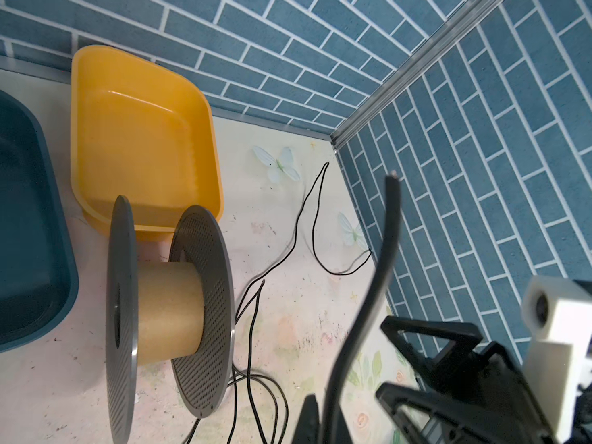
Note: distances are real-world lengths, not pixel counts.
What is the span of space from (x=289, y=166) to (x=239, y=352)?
38.0 cm

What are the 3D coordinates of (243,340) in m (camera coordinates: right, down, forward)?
(-0.079, 0.171, 0.409)

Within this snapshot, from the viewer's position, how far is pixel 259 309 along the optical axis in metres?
0.446

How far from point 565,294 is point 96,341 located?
1.405ft

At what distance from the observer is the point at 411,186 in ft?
2.188

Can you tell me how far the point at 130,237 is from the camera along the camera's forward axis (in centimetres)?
19.8

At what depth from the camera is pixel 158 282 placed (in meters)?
0.247

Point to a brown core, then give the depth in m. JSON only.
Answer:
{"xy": [168, 316], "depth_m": 0.239}

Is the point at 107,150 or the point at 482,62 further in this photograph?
the point at 482,62

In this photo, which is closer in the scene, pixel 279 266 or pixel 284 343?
pixel 284 343

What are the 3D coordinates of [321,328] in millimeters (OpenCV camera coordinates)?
(51, 193, 502)

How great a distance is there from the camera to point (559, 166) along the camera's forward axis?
0.454 meters

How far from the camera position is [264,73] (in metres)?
0.556

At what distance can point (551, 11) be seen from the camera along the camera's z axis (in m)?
0.469

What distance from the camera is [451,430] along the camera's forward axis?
0.169m

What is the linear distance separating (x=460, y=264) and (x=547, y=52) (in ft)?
1.285

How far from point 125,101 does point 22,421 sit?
0.393 meters

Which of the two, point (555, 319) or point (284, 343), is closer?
point (555, 319)
